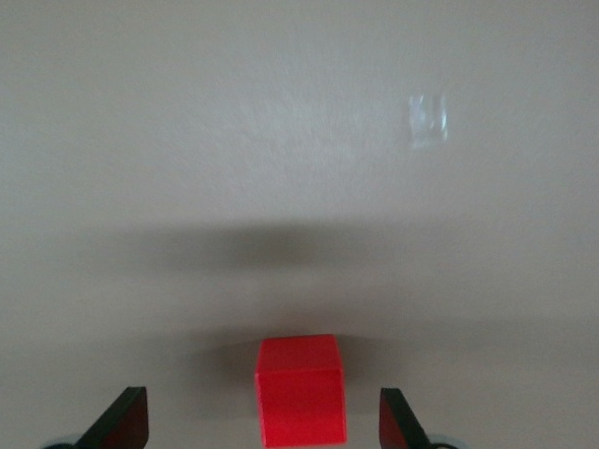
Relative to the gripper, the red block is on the right.
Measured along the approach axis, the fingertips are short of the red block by 5 centimetres.
